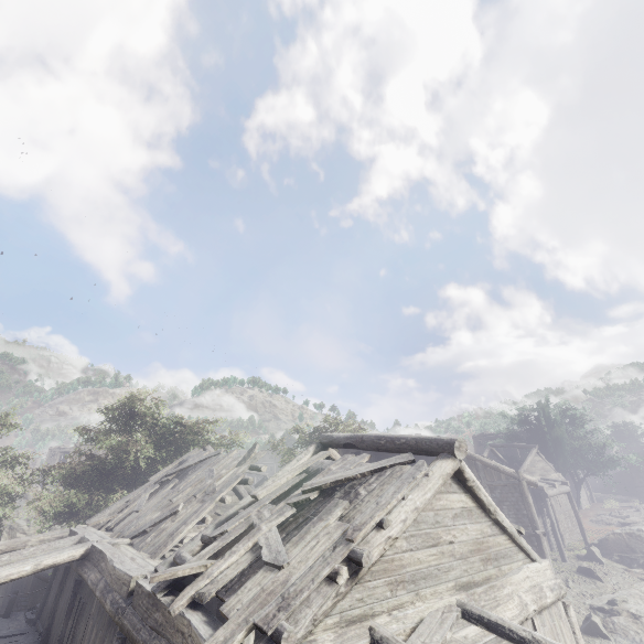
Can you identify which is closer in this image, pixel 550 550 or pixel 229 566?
pixel 229 566

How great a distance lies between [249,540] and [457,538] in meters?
4.12

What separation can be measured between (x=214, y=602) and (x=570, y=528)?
33.8 meters

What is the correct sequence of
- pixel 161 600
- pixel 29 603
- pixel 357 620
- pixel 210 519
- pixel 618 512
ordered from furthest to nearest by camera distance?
pixel 618 512, pixel 29 603, pixel 210 519, pixel 161 600, pixel 357 620

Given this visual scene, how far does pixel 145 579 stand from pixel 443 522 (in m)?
6.15

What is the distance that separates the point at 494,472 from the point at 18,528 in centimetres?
4622

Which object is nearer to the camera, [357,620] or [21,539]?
[357,620]

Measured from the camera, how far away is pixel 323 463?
364 inches

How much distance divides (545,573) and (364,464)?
561 centimetres

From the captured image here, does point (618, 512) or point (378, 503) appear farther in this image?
point (618, 512)

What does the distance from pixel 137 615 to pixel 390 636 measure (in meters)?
4.75

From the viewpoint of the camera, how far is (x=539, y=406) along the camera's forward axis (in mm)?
42678

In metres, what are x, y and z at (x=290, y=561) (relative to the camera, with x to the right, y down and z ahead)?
(-0.48, 3.82, 5.55)

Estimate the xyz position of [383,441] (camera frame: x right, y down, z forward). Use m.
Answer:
(1.57, 3.13, 8.92)

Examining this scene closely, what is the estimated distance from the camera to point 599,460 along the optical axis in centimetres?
3830

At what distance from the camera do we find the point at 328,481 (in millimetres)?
7681

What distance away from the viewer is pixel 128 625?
6558 mm

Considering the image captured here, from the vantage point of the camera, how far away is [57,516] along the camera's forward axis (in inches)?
734

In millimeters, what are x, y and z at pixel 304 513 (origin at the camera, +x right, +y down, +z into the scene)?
(-327, 3871, 7004)

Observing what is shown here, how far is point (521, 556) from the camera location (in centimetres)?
848

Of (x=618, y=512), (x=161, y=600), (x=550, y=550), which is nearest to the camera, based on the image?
(x=161, y=600)

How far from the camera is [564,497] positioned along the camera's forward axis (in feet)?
110

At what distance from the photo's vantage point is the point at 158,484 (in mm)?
14969
